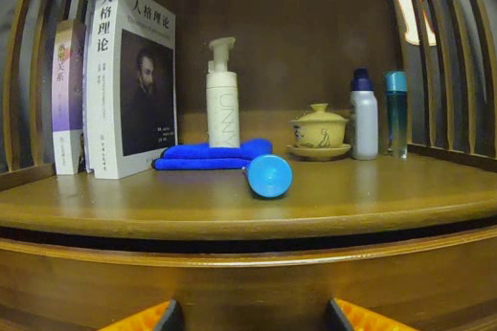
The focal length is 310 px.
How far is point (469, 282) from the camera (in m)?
0.14
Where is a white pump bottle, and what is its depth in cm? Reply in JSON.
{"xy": [221, 80], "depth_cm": 40.4}
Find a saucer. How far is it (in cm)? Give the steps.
Location: (319, 154)
Edges: (291, 153), (348, 151)
Size in the image = sqrt((348 - 291)**2 + (153 - 151)**2) = 57 px
Actual size ~ 7.6 cm
Depth = focal length * actual size / size in the image = 310 * 7.6 / 57 = 41.3 cm
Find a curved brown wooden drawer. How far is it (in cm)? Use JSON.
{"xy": [468, 283], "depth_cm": 14.2}
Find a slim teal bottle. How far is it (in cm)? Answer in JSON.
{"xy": [395, 77], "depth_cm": 40.8}
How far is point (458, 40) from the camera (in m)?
0.30
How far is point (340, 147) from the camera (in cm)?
40.5
